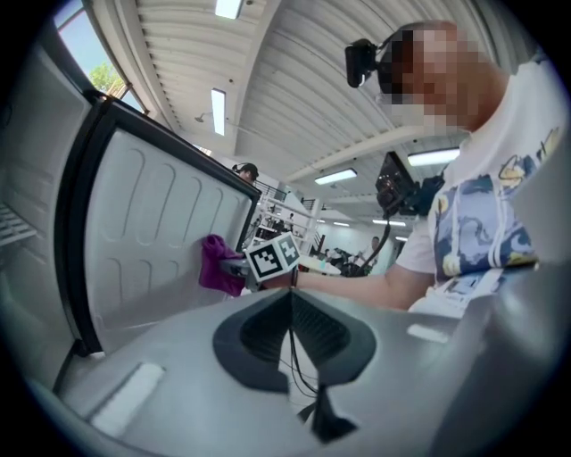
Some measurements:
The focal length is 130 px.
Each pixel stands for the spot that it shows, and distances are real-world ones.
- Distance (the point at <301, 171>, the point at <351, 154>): 65.7 inches
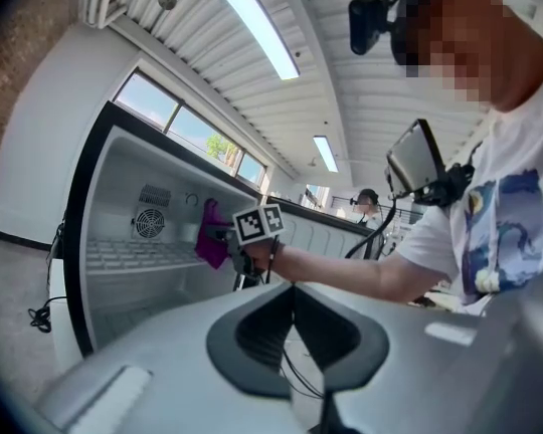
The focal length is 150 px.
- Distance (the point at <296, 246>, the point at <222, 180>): 10.6 inches
